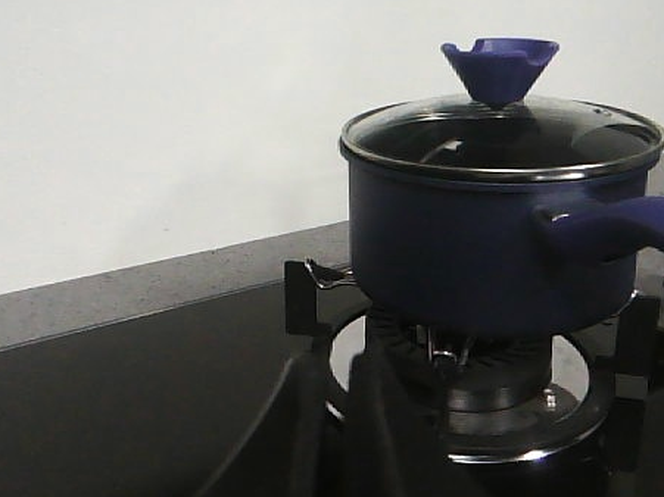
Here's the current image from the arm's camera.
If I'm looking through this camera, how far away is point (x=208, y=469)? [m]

About 0.371m.

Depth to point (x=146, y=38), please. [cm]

About 53.9cm.

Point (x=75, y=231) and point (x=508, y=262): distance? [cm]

About 36.6cm.

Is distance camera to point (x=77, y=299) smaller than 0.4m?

No.

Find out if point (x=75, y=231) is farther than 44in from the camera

No.

